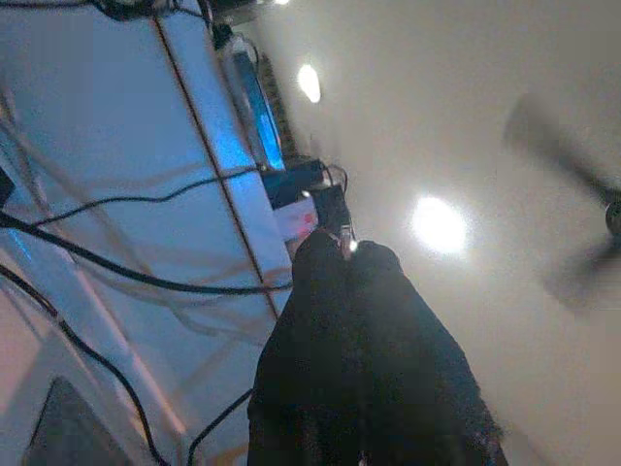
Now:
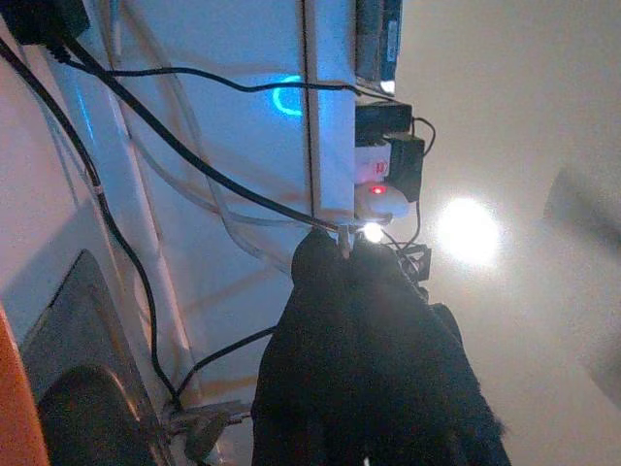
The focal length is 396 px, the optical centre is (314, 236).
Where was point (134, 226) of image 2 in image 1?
[101, 337]
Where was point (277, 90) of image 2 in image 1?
[191, 191]
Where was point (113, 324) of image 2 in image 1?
[100, 434]
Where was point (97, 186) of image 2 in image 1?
[56, 316]
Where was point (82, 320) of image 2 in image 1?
[67, 441]
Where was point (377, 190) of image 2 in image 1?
hidden
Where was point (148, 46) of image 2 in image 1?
[70, 187]
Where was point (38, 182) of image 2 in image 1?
out of view
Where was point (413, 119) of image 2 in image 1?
[326, 168]
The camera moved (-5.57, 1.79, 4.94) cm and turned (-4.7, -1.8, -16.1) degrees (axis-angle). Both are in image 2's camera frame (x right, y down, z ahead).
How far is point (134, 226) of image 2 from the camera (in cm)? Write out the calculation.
In image 1: (101, 337)
Lens distortion: small
Corrected for the turn = (101, 337) rotated by (4.7, 1.8, 16.1) degrees = (104, 243)
Disparity in x = 104 − 134 = -30 px
Pixels from centre = 104 − 314 = -210 px
Depth = (focal length × move right − pixels from centre × move ahead) / disparity = (396 × (-5.57) − (-210) × 4.94) / (-30) = (-2205.72 − (-1037.4)) / (-30) = -1168.32 / (-30) = 38.9 cm
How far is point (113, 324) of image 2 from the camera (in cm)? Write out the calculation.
In image 1: (100, 434)
Lens distortion: small
Corrected for the turn = (100, 434) rotated by (4.7, 1.8, 16.1) degrees = (82, 331)
Disparity in x = 82 − 113 = -31 px
Pixels from centre = 82 − 314 = -232 px
Depth = (focal length × move right − pixels from centre × move ahead) / disparity = (396 × (-5.57) − (-232) × 4.94) / (-31) = (-2205.72 − (-1146.08)) / (-31) = -1059.64 / (-31) = 34.2 cm
